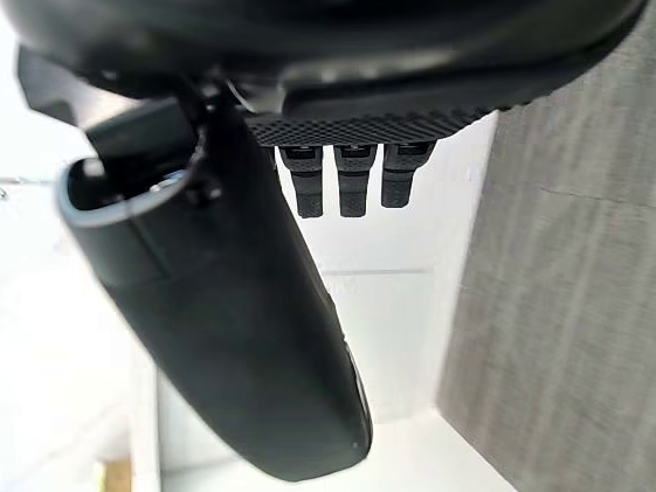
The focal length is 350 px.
1. What's farther from the viewpoint: the spot at pixel (85, 78) or the spot at pixel (574, 149)? Tell me briefly.
Farther: the spot at pixel (574, 149)
2. What's farther from the viewpoint: the spot at pixel (619, 63) or the spot at pixel (560, 371)? Tell me briefly.
Farther: the spot at pixel (560, 371)
3. Next, the distance between the spot at pixel (560, 371) and the spot at pixel (619, 63). (in millimeters) Tell me briefly.
It's about 537 mm.
4. How far are the spot at pixel (524, 281) and the spot at pixel (574, 149) from each other? (in millimeters) Tell me briefly.
approx 265 mm
5. What depth does the camera see the spot at pixel (482, 452) at? (in millimeters) Tell me briefly.
Estimated at 820 mm.
